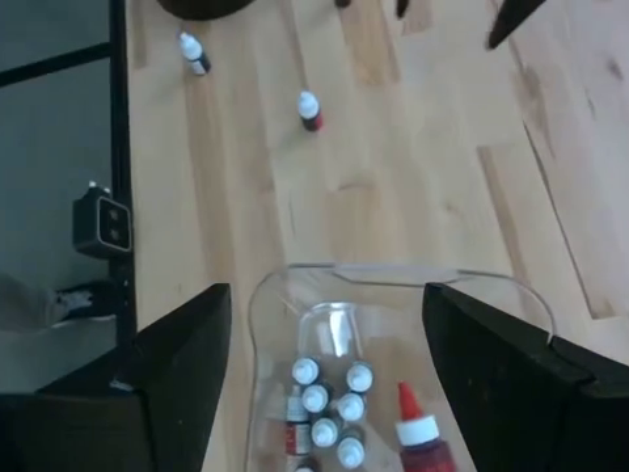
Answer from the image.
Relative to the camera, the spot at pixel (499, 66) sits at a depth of 384 mm.
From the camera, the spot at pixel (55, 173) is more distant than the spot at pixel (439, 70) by 1021 mm.
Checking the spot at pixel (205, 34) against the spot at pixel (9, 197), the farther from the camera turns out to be the spot at pixel (9, 197).
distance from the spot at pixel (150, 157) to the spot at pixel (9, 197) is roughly 1343 mm
